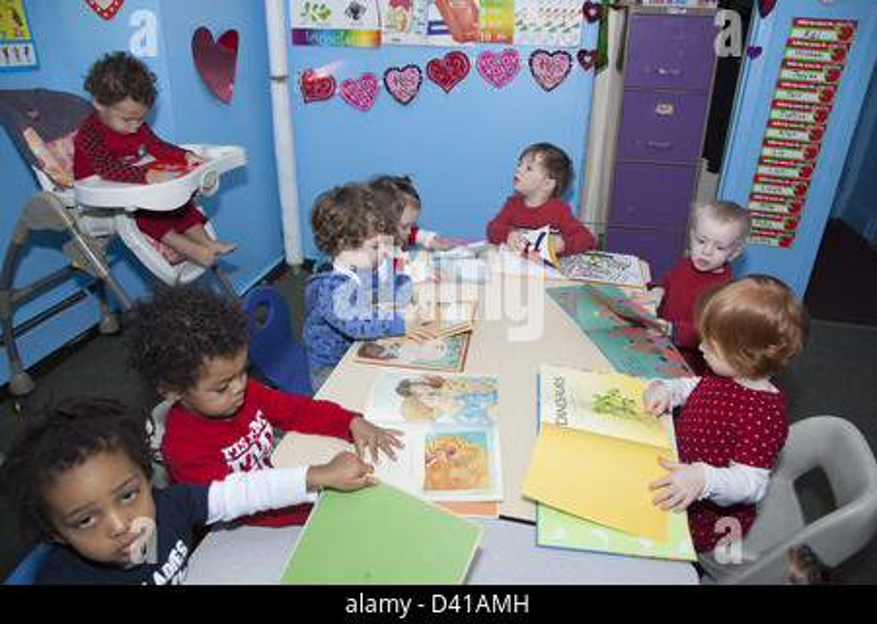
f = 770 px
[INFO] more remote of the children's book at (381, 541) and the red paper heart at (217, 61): The red paper heart
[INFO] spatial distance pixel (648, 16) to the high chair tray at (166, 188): 1.70 metres
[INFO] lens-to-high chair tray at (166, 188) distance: 1.70 metres
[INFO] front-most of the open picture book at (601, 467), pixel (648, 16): The open picture book at (601, 467)
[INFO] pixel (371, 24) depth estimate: 2.62 metres
